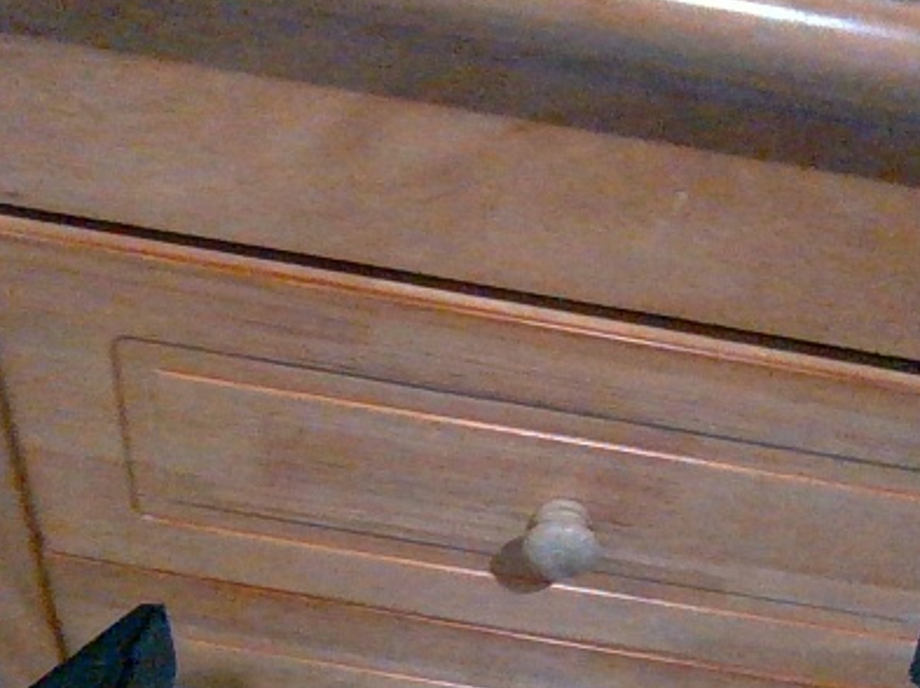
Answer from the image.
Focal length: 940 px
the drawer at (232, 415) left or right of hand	Left
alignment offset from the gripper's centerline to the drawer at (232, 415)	Left: 7.7 centimeters, then down: 6.4 centimeters
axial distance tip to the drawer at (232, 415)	17.5 centimeters
